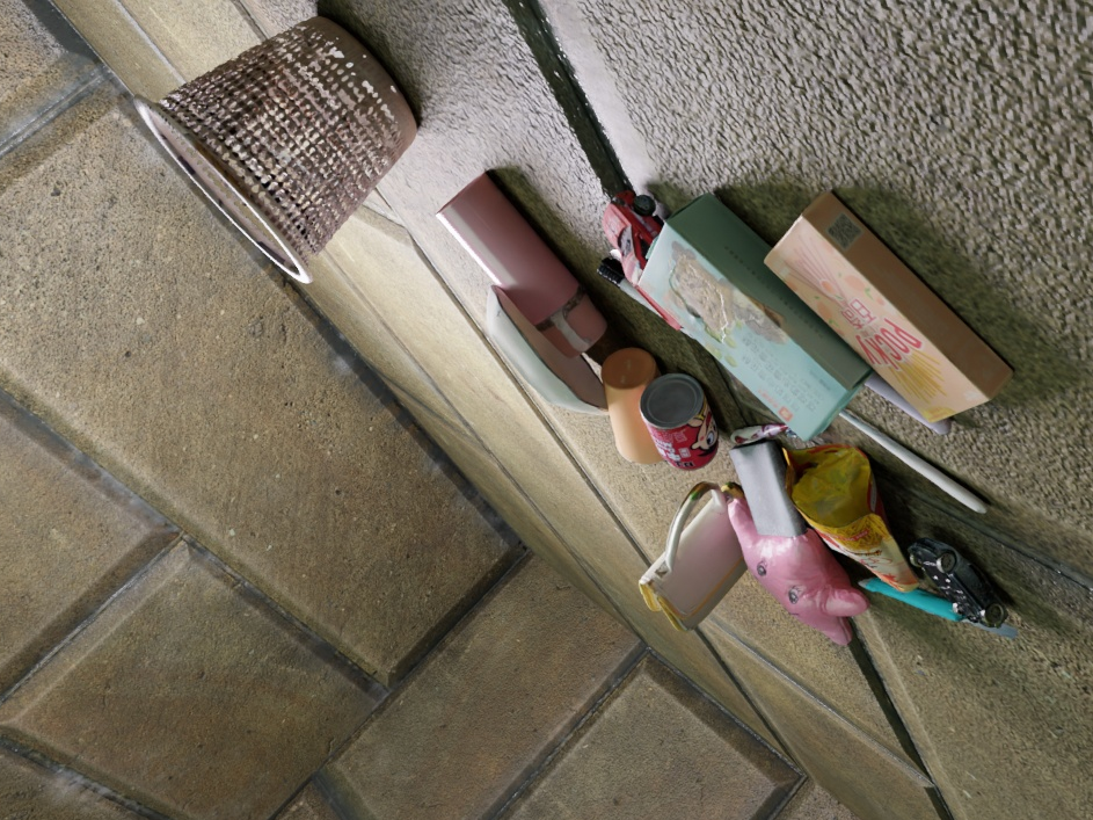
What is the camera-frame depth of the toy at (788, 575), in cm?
116.3
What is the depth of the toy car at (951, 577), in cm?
90.1
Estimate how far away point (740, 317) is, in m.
0.715
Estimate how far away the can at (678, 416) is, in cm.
108.4
